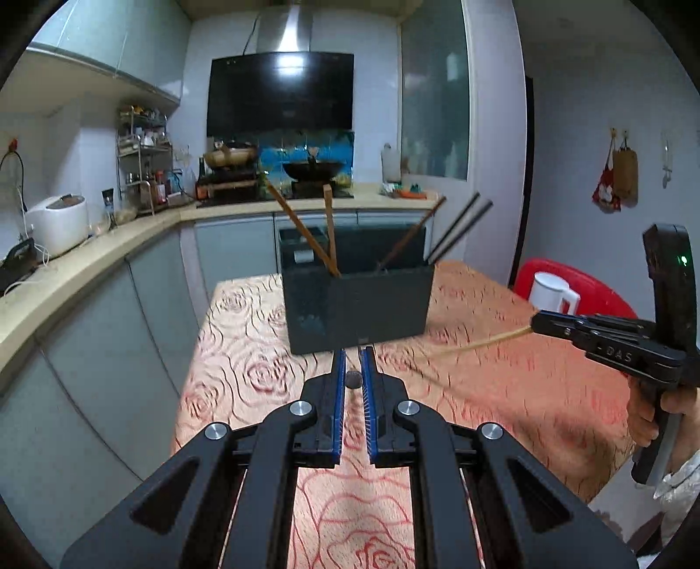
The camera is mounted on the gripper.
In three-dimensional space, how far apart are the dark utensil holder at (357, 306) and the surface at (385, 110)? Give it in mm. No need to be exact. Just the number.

1610

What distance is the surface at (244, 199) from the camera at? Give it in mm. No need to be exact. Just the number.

1113

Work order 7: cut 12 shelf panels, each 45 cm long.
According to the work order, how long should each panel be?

45 cm

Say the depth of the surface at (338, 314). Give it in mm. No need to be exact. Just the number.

351

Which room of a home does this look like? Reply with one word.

Kitchen

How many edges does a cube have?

A cube has twelve edges.

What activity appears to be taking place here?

Sorting sticks with grippers

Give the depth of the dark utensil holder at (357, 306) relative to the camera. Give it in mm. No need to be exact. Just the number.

353

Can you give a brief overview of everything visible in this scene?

A table with a rose-patterned cover stands in a room with curved counters and pale cabinets, and a dark container holding several sticks sits on it. Black gripper jaws reach in from the bottom, while a hand on the right holds a black device gripping a light-coloured stick. A white mug, a red chair and cooking pans are also in view.

